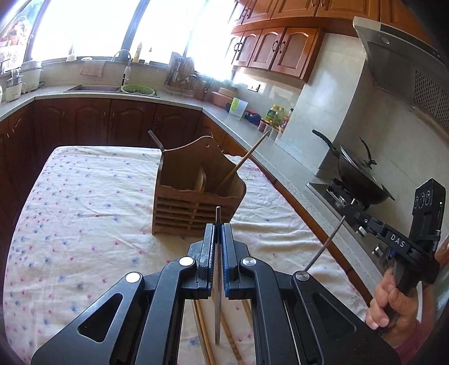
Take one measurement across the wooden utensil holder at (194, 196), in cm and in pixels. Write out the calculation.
Physical size: about 18.8 cm
Edges: (198, 236), (201, 136)
Apparent size = sqrt((201 - 198)^2 + (236 - 136)^2) = 100 px
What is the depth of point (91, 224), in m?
0.261
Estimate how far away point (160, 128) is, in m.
1.266
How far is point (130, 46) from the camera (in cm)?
120.0
